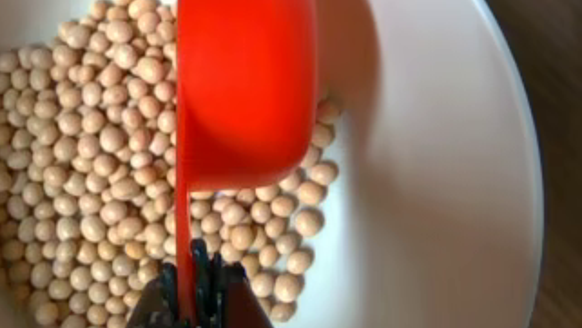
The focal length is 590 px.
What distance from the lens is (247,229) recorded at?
0.574 feet

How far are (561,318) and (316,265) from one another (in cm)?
10.4

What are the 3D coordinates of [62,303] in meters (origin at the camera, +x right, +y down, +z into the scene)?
(-0.067, 0.042, 0.169)

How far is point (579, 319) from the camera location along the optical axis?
0.768ft

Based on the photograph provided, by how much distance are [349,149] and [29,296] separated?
10.4cm

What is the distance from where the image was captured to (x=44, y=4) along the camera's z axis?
0.164 meters

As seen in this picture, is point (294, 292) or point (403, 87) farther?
point (294, 292)

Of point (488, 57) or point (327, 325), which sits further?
point (327, 325)

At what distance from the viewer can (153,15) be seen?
0.174 metres

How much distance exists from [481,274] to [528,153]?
0.027 m

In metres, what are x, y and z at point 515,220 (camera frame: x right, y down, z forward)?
(0.043, 0.011, 0.128)

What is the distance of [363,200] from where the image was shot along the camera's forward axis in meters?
0.176

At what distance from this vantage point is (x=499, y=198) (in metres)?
0.131

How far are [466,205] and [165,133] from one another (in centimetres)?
8.5

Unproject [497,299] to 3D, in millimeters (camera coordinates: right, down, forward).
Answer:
(40, 26, 128)

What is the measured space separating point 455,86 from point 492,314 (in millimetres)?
47

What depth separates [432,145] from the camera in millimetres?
148

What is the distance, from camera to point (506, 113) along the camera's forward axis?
128mm

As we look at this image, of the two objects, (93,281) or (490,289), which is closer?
(490,289)

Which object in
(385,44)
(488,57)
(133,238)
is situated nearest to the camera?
(488,57)

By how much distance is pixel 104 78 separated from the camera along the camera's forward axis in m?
0.170

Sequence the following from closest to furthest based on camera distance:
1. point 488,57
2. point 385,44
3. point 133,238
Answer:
1. point 488,57
2. point 385,44
3. point 133,238

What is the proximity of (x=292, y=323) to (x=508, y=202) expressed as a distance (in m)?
0.076
